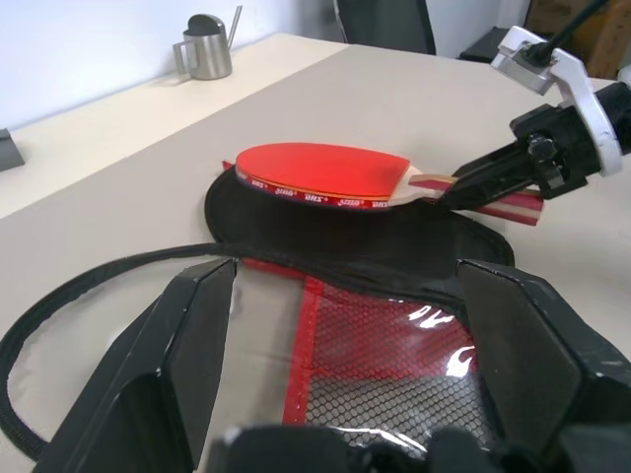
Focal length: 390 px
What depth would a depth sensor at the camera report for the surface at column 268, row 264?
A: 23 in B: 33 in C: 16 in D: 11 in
D
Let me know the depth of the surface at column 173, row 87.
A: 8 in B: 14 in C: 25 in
C
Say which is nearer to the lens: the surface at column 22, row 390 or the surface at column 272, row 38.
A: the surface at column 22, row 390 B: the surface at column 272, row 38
A
